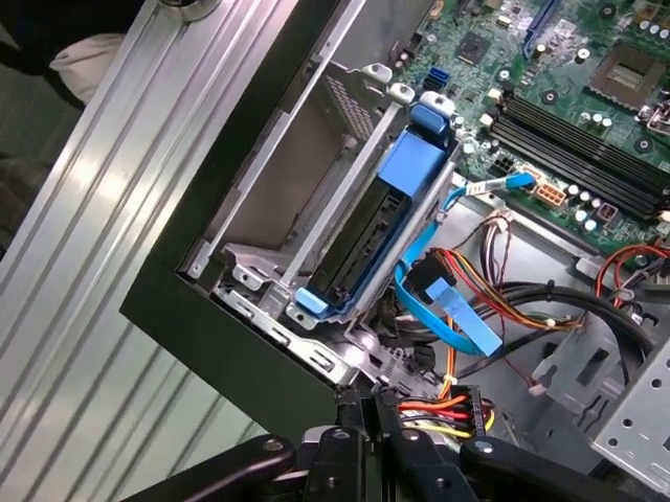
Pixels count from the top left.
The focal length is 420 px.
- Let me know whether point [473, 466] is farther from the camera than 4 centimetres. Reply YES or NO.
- YES.
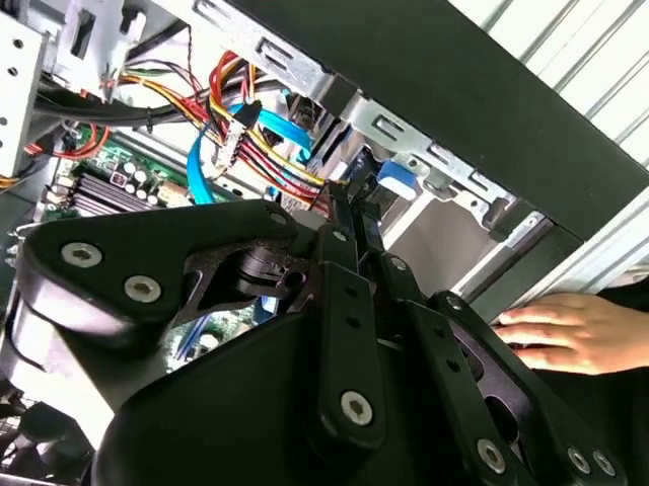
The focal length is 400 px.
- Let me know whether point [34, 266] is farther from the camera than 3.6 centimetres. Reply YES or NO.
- YES.
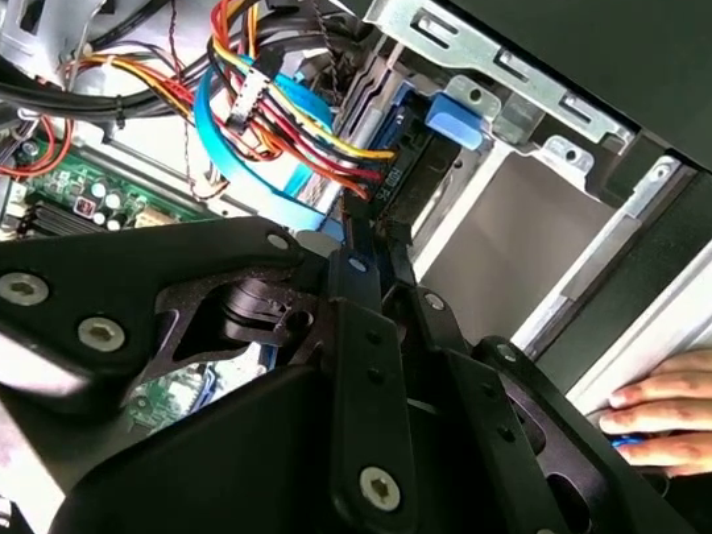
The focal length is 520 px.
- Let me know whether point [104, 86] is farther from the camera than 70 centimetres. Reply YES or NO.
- NO.
